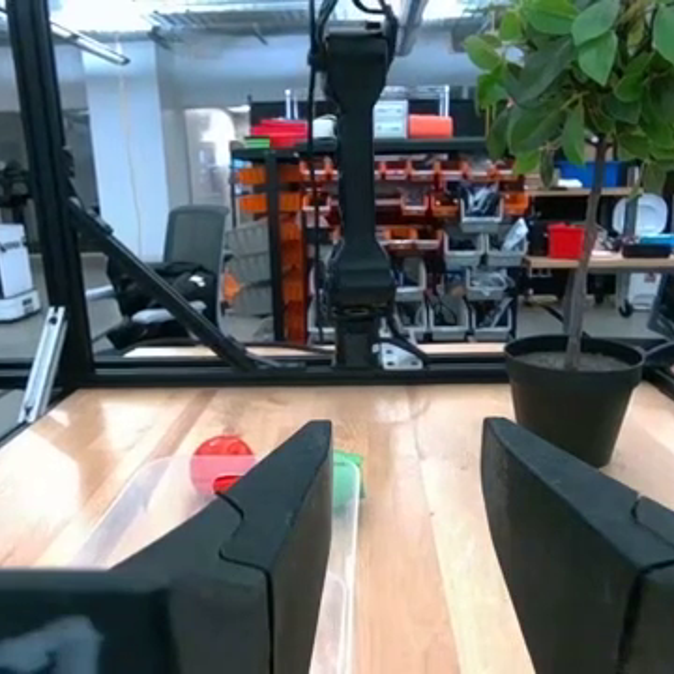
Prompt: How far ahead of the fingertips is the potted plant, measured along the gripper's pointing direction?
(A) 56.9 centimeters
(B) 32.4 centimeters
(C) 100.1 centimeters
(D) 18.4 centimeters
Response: (B)

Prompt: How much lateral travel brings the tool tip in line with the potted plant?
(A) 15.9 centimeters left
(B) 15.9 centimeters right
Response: (B)

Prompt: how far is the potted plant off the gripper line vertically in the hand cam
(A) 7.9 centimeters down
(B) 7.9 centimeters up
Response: (B)

